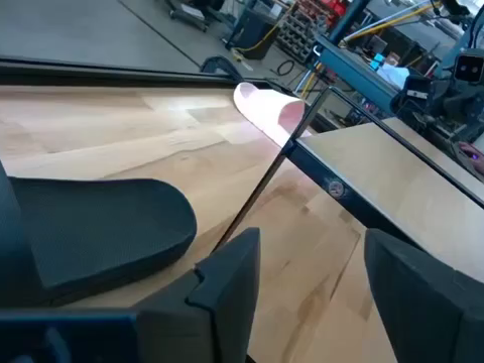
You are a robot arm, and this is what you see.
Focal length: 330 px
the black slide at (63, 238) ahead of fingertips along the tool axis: 6.5 cm
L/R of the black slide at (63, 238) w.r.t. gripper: left
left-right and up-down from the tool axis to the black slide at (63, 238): 13.6 cm to the left, then 3.6 cm down
